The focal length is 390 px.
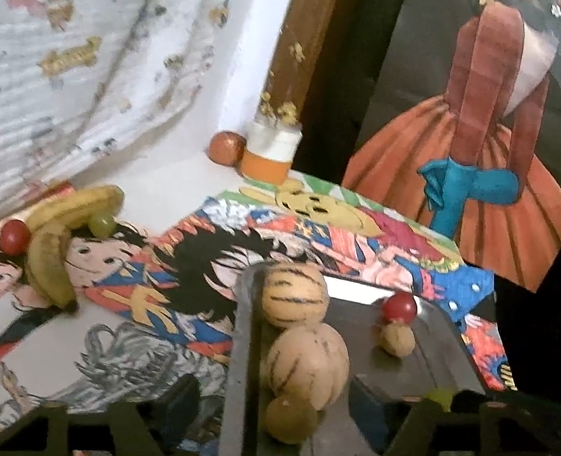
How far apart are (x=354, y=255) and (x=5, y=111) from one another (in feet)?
1.242

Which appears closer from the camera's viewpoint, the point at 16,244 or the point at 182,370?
the point at 182,370

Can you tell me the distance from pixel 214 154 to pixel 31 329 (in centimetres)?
48.9

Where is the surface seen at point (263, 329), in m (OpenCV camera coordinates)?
(-0.012, 0.073, 0.269)

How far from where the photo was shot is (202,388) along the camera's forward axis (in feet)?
0.681

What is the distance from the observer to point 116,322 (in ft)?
0.764

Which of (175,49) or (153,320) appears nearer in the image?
(153,320)

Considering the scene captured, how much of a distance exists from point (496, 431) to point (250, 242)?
35.2 cm

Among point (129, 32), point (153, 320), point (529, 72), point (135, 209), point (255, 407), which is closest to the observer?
point (255, 407)

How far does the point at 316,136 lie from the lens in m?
0.893

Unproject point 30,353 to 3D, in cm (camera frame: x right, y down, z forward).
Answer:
(-14.9, 6.8, 18.1)

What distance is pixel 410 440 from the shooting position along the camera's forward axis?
72mm

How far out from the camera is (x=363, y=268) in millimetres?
416

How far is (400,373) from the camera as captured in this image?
270 millimetres

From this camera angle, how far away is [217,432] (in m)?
0.177

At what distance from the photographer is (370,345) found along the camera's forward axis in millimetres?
294

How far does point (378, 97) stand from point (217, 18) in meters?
0.457

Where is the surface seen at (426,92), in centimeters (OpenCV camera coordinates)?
(32.9, -31.8, 79.1)

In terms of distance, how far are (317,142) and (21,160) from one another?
2.342 feet

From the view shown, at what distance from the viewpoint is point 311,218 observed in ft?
1.731

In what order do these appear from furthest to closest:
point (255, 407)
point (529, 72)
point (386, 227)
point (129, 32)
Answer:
point (529, 72) → point (386, 227) → point (129, 32) → point (255, 407)

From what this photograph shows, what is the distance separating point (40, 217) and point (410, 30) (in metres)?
0.818

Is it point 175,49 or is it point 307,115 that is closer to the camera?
point 175,49
